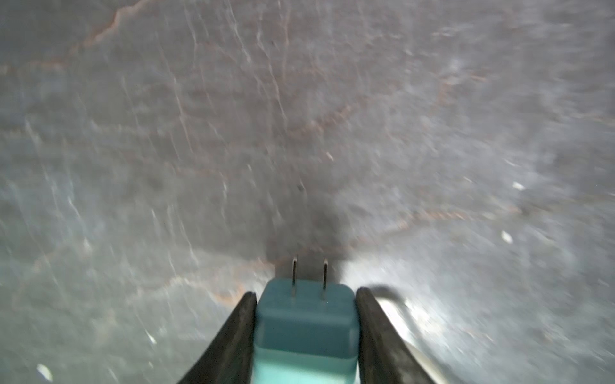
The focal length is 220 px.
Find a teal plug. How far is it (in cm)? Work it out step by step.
Location: (306, 330)
Opposite edges: (256, 320), (359, 323)
Apparent span = √((359 - 256)² + (323 - 320)²) = 103 px
Real span ≈ 3.6 cm
Distance = focal length · real span / apparent span = 220 · 3.6 / 103 = 7.7 cm
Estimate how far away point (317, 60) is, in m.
0.096
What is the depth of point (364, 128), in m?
0.100
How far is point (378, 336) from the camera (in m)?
0.070
